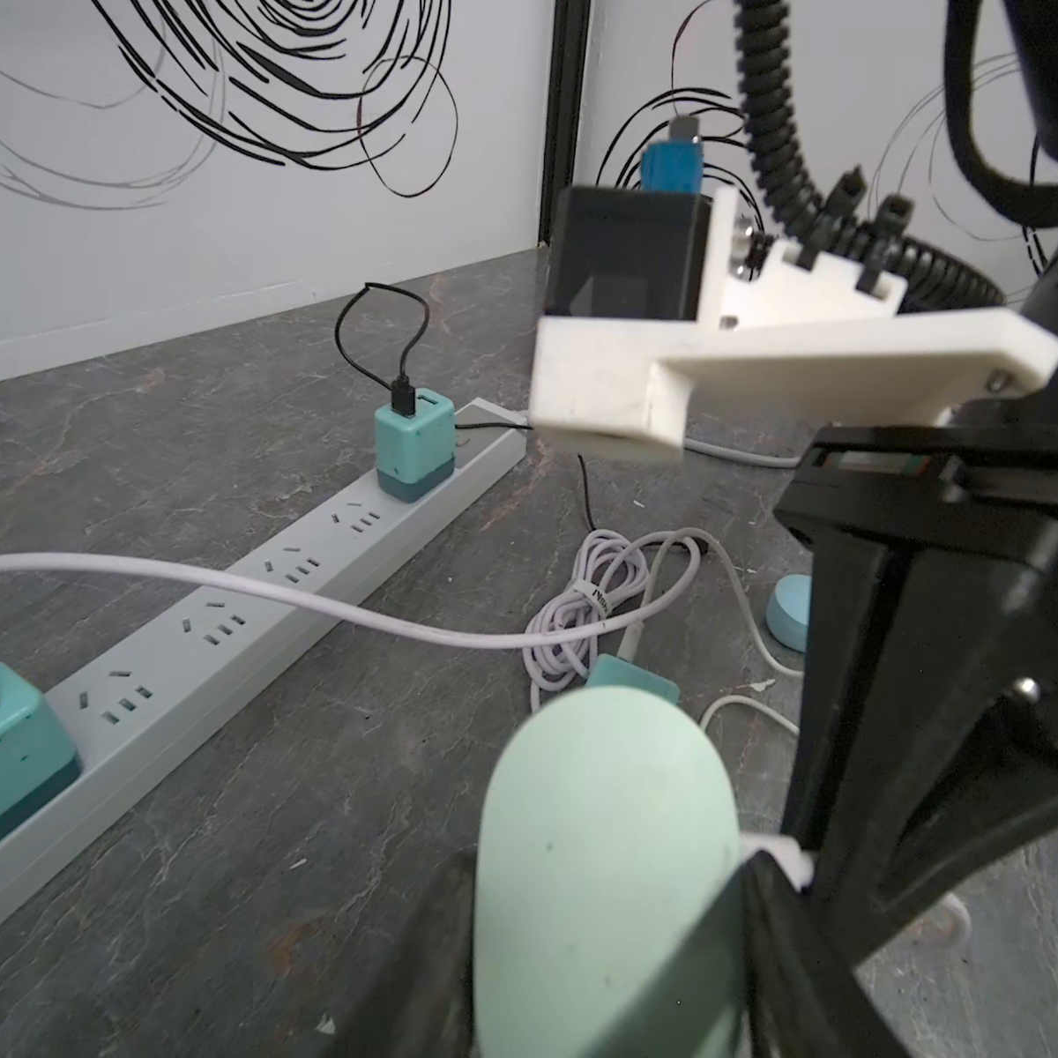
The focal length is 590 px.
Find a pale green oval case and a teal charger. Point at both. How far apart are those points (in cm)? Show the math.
Pale green oval case: pixel (609, 909), depth ~ 8.1 cm
Teal charger: pixel (415, 438), depth ~ 31.0 cm
Difference across the image ~ 13.9 cm
Depth difference = 31.0 - 8.1 = 22.9 cm
Total distance = sqrt(difference across the image**2 + depth difference**2) = sqrt(13.9**2 + 22.9**2) = 26.8 cm
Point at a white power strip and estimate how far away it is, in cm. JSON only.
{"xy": [128, 703], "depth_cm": 22.9}
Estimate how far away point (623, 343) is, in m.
0.117
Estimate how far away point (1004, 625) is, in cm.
11.2
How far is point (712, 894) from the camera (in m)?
0.084
